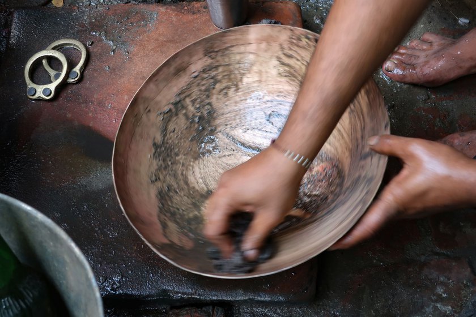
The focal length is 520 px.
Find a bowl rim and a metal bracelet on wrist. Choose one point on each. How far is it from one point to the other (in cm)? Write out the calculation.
Bowl rim: at (154, 248), depth ≈ 71.0 cm
Metal bracelet on wrist: at (293, 155), depth ≈ 68.4 cm
Difference across the image ≈ 22.4 cm
Depth difference = 71.0 - 68.4 = 2.6 cm
Distance = √(difference across the image² + depth difference²) = √(22.4² + 2.6²) = 22.6 cm
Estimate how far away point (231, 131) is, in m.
0.973
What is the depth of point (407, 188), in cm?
75.0
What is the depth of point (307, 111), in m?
0.670
